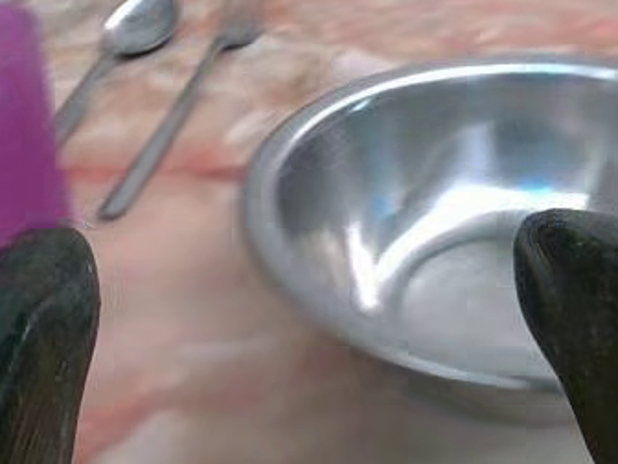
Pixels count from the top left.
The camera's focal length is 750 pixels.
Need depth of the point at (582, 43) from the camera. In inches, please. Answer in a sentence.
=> Measured from the camera, the point at (582, 43) is 12.3 in away.
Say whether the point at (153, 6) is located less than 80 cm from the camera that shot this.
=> yep
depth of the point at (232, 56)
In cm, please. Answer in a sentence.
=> The distance between the lens and the point at (232, 56) is 34.4 cm.
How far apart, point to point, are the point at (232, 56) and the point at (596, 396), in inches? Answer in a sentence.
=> A string stretched from the point at (232, 56) to the point at (596, 396) would measure 11.1 in.
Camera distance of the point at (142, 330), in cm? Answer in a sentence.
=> In this image, the depth of the point at (142, 330) is roughly 19.0 cm.
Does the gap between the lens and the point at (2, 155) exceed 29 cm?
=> nope
